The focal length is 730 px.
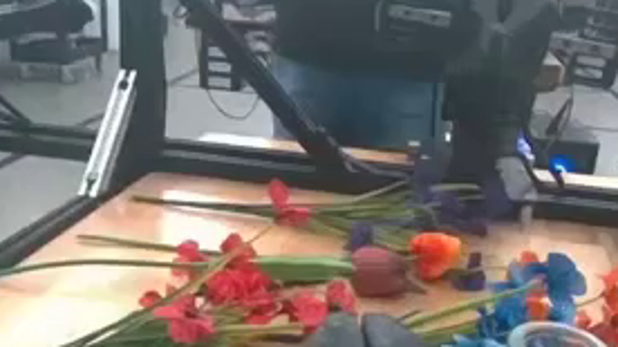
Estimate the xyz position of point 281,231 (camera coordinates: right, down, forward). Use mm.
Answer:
(-26, 53, 654)

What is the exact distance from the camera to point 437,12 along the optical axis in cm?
58.3

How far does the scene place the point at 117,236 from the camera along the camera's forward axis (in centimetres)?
62.2

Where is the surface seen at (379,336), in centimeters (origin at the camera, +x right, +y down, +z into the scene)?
(0.9, 2.2, 9.6)

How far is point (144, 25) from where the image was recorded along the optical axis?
0.762 meters

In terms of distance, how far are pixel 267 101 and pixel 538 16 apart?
0.996 feet

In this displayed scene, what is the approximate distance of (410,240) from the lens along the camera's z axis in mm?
621

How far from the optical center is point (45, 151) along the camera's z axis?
825 mm

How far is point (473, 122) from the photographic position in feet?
2.380

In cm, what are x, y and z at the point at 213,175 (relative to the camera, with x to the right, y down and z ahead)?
(-10.4, 0.3, 79.0)

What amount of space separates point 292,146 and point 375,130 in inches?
5.05

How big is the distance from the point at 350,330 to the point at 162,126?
0.725 m

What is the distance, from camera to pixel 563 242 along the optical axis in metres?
0.671

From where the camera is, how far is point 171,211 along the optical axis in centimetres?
68.9

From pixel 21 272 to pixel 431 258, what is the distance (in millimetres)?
313

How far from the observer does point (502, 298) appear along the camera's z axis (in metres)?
0.426

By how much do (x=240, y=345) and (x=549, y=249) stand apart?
0.354 meters

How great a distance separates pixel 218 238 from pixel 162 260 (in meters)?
0.063
